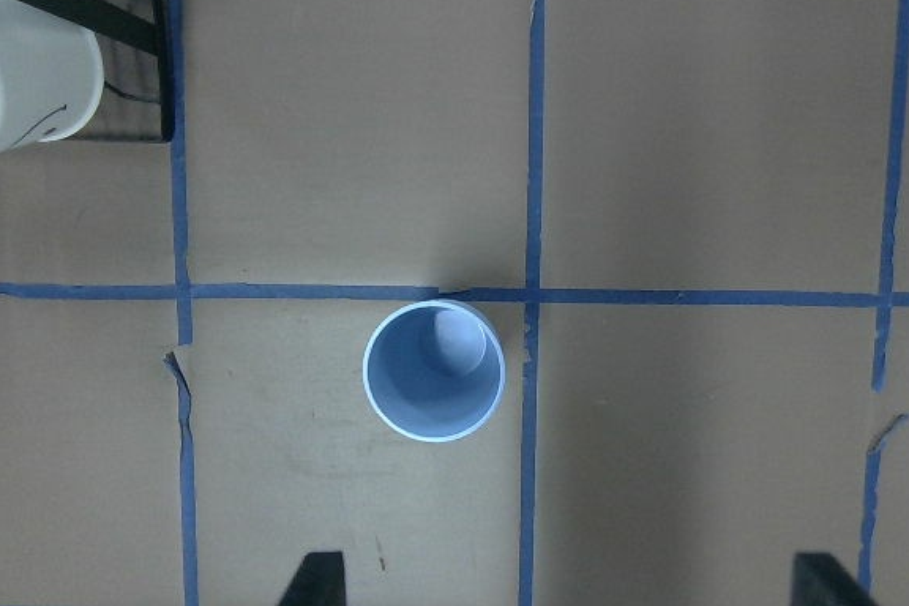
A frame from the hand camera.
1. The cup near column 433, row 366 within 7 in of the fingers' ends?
Nope
